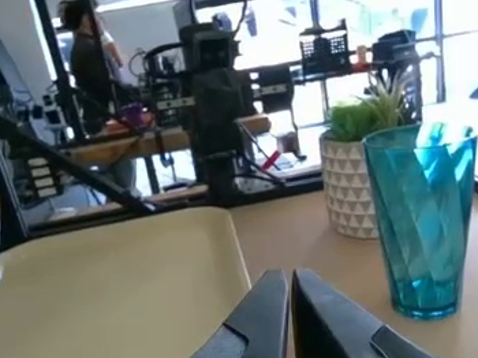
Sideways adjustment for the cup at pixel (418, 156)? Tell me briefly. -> It comes to 0.107 metres to the right.
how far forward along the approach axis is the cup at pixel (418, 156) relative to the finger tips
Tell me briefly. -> 0.219 metres in the pointing direction.
